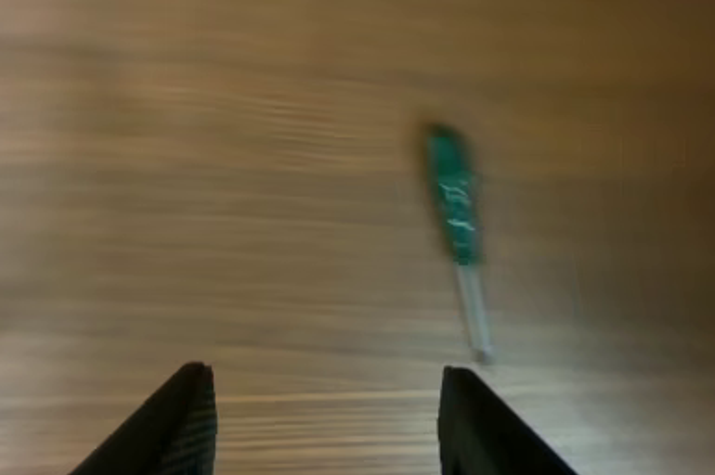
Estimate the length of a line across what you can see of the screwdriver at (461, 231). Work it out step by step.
Physical size: about 13.1 cm
Edge pixels: (442, 127), (485, 361)
Apparent size = sqrt((485 - 442)^2 + (361 - 127)^2) = 238 px
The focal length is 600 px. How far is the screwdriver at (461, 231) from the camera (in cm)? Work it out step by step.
Distance = focal length * physical size / apparent size = 600 * 13.1 / 238 = 33.0 cm
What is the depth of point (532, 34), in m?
0.315
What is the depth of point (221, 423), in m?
0.310
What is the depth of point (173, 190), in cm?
29.4
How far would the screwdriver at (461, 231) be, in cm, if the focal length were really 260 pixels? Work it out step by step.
Distance = focal length * physical size / apparent size = 260 * 13.1 / 238 = 14.3 cm
